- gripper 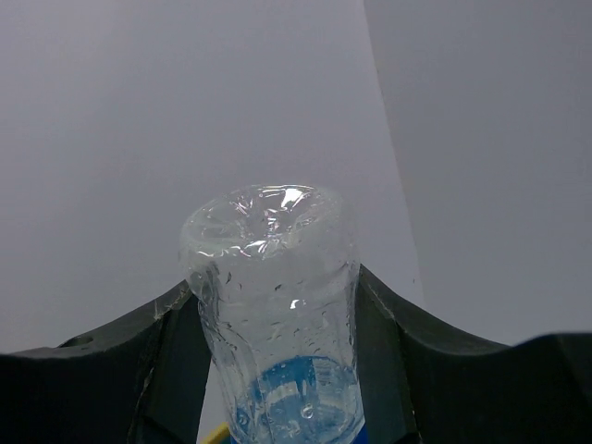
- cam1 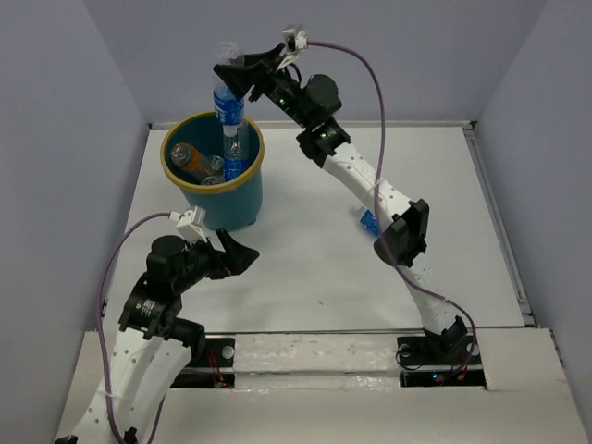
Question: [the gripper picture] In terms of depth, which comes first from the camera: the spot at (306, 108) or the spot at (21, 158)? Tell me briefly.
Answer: It's the spot at (21, 158).

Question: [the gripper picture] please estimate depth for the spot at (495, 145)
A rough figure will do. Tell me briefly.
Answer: Depth: 442 mm.

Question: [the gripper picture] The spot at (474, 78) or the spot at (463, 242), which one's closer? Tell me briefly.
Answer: The spot at (474, 78) is nearer.

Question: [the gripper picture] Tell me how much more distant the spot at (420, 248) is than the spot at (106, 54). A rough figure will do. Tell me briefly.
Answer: by 232 mm

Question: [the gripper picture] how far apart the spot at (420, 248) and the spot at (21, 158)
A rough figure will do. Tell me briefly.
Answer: Around 619 mm, point to point.

